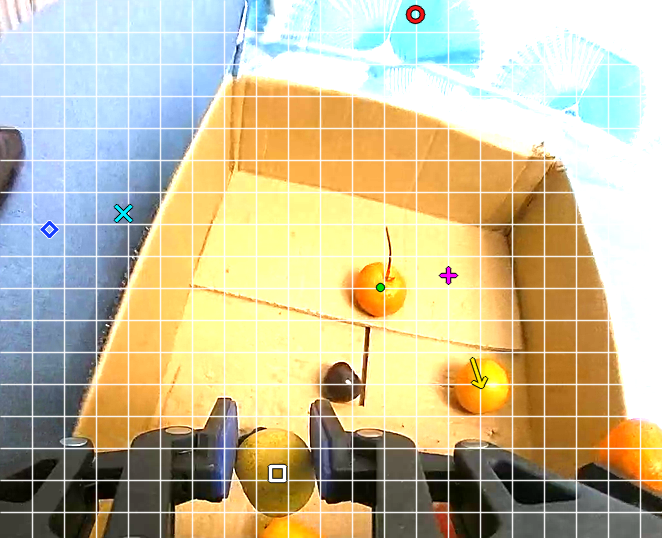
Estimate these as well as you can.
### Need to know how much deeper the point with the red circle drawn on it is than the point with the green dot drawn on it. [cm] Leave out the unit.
22.7

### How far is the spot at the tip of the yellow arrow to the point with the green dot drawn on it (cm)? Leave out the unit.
9.9

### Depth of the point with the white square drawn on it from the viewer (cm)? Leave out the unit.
12.1

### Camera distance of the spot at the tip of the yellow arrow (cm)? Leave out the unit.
30.9

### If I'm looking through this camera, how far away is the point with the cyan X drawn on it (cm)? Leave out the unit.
28.6

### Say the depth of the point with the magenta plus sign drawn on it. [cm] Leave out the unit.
39.9

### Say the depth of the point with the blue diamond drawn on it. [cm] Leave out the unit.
22.5

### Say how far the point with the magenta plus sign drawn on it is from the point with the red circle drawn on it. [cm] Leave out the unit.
38.0

